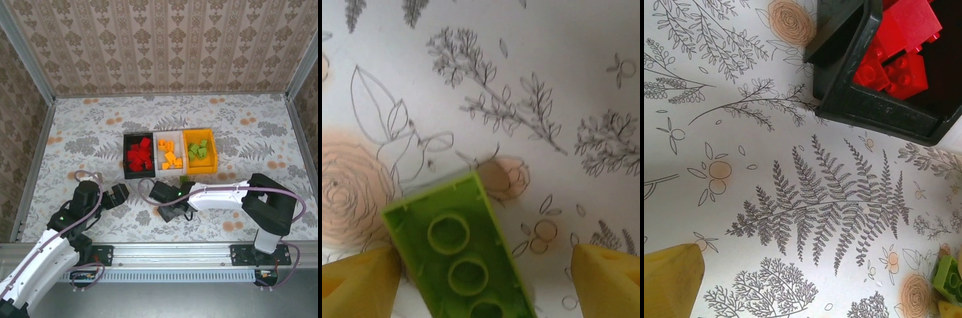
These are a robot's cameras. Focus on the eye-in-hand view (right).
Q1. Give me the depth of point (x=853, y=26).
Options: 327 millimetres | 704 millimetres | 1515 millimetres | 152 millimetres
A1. 152 millimetres

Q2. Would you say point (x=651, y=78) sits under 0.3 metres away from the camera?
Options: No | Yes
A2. Yes

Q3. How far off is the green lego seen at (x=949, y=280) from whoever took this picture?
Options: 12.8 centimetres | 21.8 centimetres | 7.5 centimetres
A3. 21.8 centimetres

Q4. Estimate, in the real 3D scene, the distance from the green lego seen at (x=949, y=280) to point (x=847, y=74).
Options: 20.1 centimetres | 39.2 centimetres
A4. 20.1 centimetres

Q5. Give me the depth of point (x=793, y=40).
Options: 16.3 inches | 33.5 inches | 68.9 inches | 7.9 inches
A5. 7.9 inches

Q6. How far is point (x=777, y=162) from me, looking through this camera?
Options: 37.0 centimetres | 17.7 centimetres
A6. 17.7 centimetres

